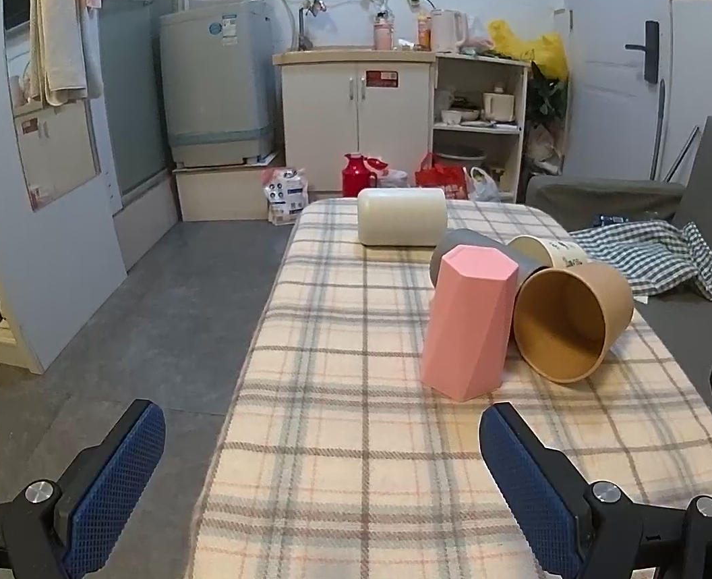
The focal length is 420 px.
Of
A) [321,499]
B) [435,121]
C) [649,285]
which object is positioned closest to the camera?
[321,499]

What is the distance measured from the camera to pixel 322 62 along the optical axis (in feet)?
5.629

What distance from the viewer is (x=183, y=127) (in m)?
1.768

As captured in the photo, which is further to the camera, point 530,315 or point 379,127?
point 379,127

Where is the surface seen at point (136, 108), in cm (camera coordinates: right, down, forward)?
(-95.7, -81.1, 152.7)

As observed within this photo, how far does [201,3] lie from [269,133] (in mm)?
912

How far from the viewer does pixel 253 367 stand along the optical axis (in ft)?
1.026

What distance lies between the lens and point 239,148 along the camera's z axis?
183.0cm

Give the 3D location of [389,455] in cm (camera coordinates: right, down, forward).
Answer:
(2.2, 10.4, 24.6)

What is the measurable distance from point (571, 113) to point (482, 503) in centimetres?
230.0

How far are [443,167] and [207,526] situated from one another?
5.988 feet

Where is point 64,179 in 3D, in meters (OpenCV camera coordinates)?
(-0.938, -0.362, 1.070)

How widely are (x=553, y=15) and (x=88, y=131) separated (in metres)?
2.424

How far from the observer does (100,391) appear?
0.949 metres

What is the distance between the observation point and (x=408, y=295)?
1.353ft

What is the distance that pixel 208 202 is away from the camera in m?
1.964

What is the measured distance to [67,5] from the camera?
2.650ft

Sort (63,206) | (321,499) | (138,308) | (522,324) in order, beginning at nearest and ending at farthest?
(321,499), (522,324), (63,206), (138,308)

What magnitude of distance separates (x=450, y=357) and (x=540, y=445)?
0.196 m

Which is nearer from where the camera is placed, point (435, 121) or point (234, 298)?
point (234, 298)

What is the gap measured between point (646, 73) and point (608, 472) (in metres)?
1.655

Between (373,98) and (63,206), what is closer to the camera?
(63,206)

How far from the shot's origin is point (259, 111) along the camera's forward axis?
1.770 metres
